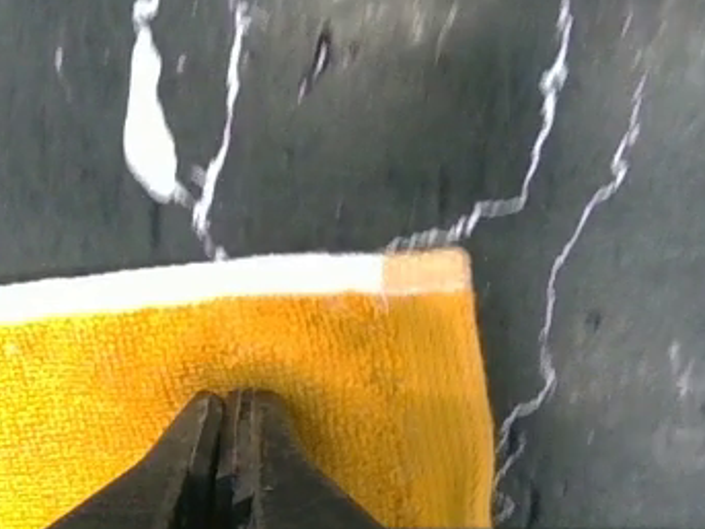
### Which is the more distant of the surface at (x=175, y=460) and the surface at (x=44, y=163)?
the surface at (x=44, y=163)

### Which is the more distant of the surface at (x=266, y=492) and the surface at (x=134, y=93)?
the surface at (x=134, y=93)

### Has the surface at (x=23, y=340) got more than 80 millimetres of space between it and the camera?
yes

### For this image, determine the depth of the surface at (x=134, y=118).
144 millimetres

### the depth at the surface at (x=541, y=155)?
137 millimetres

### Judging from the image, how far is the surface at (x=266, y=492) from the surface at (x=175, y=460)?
16 millimetres

